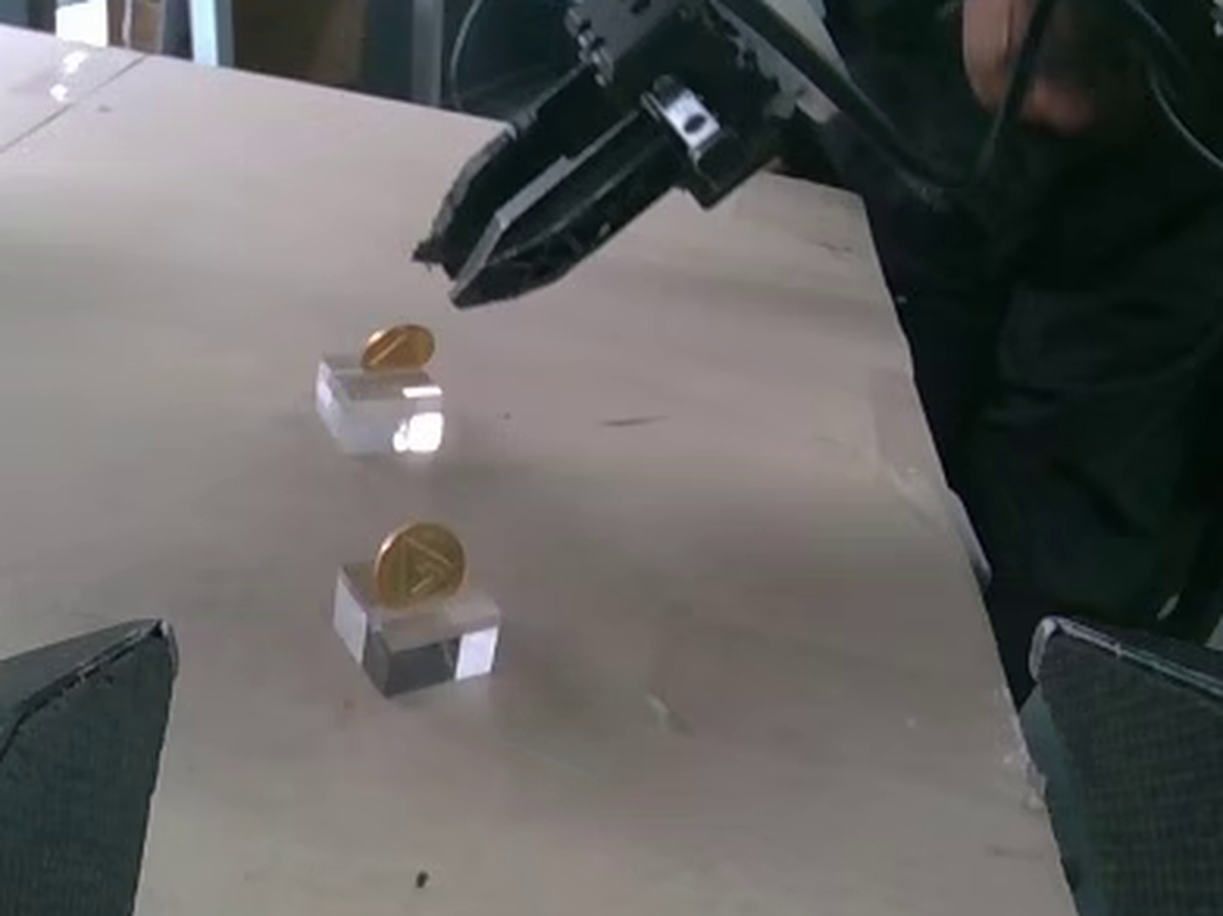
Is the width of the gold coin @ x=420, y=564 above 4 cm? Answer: No.
